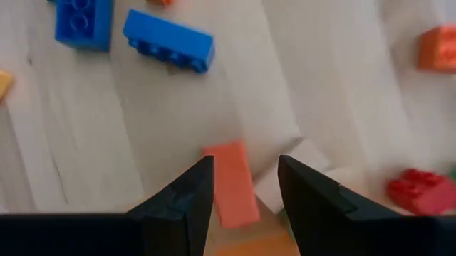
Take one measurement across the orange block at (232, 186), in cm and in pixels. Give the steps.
Real size ≈ 6.0 cm
Endpoints: (223, 144), (241, 225)
Size in pixels = √((241 - 223)² + (225 - 144)²) = 83 px
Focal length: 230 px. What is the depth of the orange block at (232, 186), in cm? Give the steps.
Depth = focal length · real size / size in pixels = 230 · 6.0 / 83 = 16.6 cm
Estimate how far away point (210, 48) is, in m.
0.168
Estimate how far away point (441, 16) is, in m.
0.195
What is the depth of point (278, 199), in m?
0.196
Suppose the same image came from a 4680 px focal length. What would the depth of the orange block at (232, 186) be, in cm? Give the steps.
Depth = focal length · real size / size in pixels = 4680 · 6.0 / 83 = 338.3 cm
